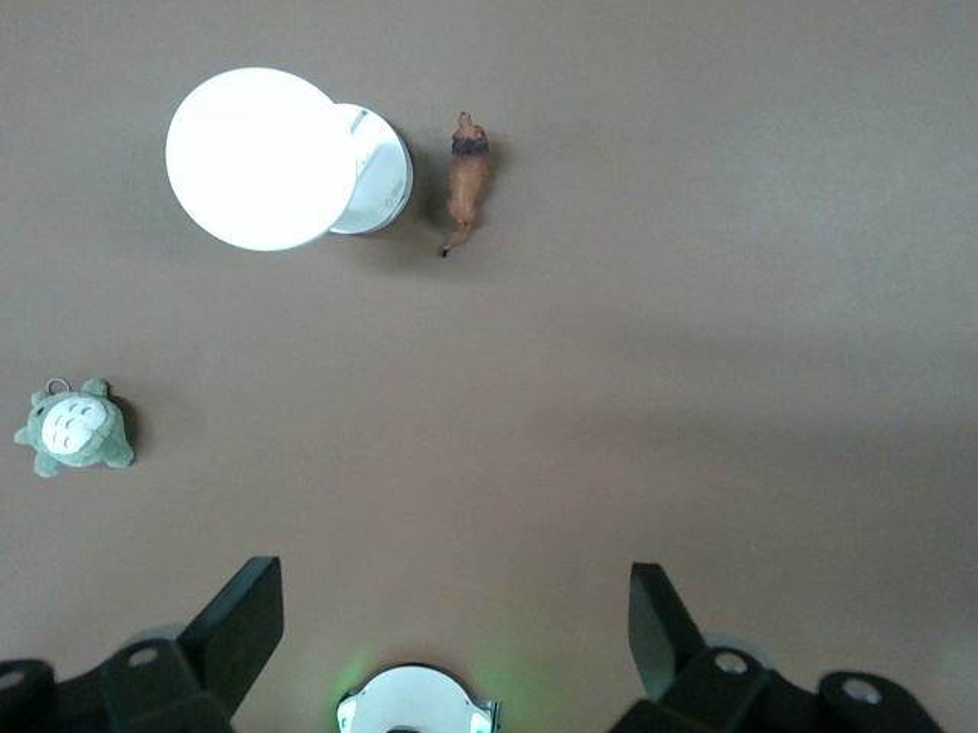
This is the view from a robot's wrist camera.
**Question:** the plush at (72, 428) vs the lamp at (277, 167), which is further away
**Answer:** The plush is deeper.

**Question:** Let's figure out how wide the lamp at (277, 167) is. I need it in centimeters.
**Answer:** 11.1 cm wide.

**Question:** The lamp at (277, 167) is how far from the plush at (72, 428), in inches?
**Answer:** Close to 16.0 in.

